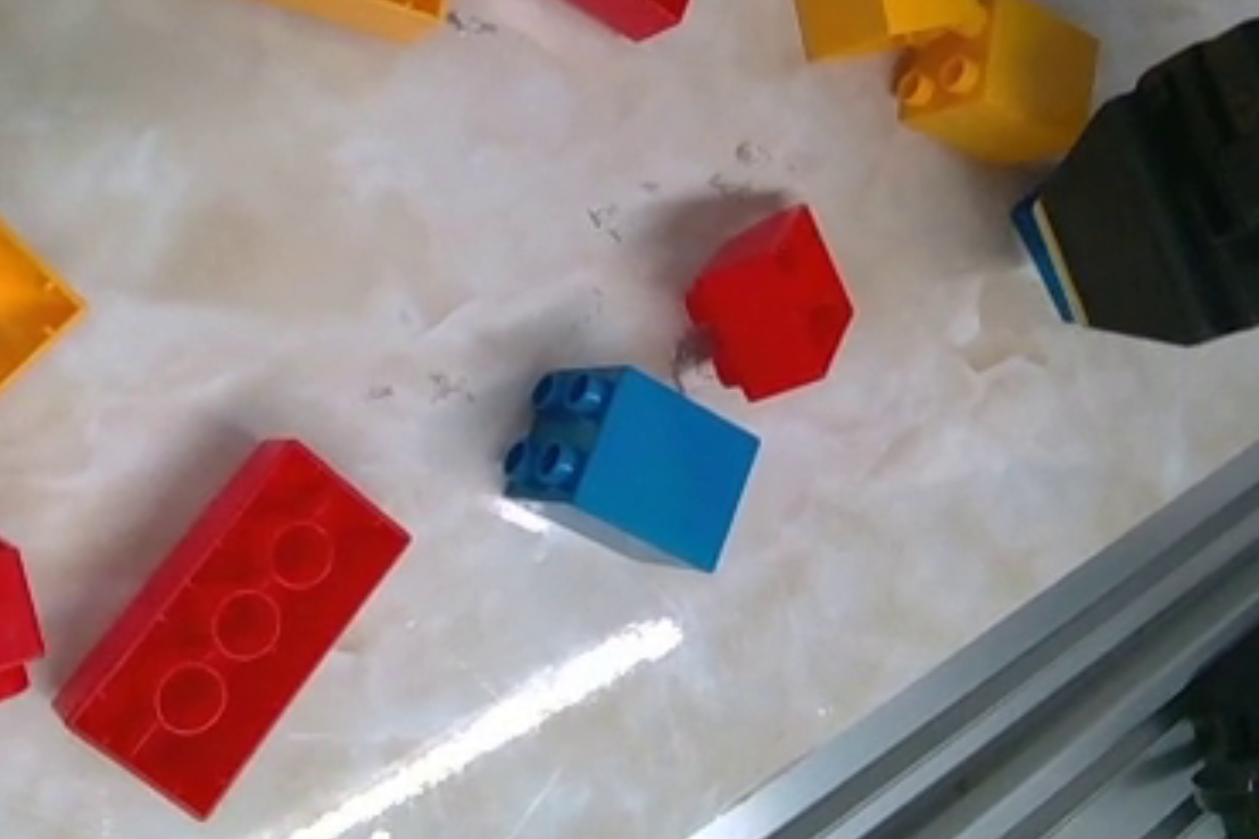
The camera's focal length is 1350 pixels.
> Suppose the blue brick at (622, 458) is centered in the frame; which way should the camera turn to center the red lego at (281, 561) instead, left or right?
Left
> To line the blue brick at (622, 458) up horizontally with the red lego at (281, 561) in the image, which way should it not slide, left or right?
Right
